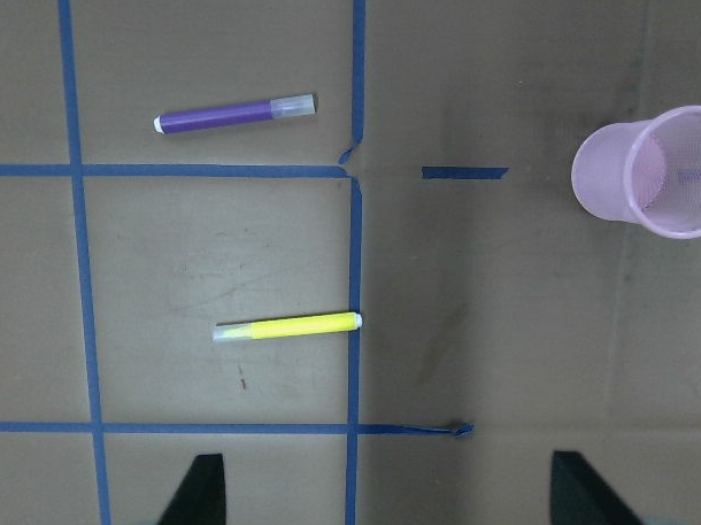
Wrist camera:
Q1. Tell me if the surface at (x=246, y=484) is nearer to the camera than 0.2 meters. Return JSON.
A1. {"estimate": false}

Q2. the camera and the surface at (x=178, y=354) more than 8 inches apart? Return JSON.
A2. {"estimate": true}

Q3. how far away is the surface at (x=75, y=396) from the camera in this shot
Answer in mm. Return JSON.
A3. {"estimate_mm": 492}

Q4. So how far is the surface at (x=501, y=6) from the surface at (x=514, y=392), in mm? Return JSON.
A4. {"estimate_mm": 338}

